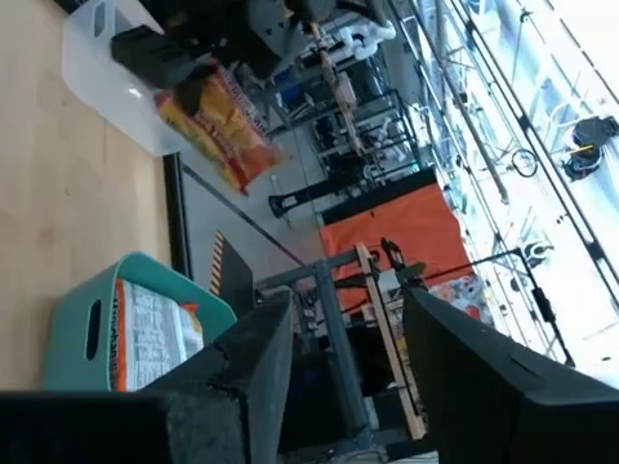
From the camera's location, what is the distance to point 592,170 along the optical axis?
3.825 m

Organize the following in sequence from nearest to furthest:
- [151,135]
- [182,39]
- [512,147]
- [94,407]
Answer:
[94,407] → [182,39] → [151,135] → [512,147]

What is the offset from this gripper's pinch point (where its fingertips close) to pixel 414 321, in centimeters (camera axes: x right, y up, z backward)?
(1.4, -0.1, 1.3)

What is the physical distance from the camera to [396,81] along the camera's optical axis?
487.6 cm

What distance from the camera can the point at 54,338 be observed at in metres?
0.327

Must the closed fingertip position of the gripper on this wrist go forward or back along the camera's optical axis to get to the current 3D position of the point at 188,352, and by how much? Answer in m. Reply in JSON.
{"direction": "forward", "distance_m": 0.280}

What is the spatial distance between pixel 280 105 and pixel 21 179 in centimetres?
370.1

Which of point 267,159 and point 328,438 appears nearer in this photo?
point 267,159

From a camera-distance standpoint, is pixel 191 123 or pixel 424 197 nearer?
pixel 191 123

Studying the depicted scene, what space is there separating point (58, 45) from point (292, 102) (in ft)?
11.864

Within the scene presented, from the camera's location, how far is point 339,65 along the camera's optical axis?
352.2 cm

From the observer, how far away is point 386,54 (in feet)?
16.097

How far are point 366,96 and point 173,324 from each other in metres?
4.559

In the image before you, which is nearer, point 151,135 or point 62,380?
point 62,380

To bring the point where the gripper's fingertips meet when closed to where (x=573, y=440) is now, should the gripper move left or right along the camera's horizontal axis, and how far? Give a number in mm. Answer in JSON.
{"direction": "right", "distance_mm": 21}

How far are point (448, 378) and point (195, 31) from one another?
0.345m

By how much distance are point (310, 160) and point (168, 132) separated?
449.7 centimetres

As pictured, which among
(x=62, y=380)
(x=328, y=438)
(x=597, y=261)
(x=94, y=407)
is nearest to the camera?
(x=94, y=407)

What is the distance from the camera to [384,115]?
179.52 inches

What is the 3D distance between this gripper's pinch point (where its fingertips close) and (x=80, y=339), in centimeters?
27.8

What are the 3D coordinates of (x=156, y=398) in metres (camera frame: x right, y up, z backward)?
(-0.013, -0.014, -0.035)

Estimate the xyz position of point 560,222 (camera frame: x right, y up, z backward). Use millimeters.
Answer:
(2389, 93, -3974)

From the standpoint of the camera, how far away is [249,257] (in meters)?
2.978

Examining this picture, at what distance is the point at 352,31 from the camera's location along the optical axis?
10.892ft

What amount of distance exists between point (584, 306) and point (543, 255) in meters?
0.570

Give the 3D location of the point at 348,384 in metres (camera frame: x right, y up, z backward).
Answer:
(0.218, -0.846, -2.309)

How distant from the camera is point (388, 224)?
15.373 ft
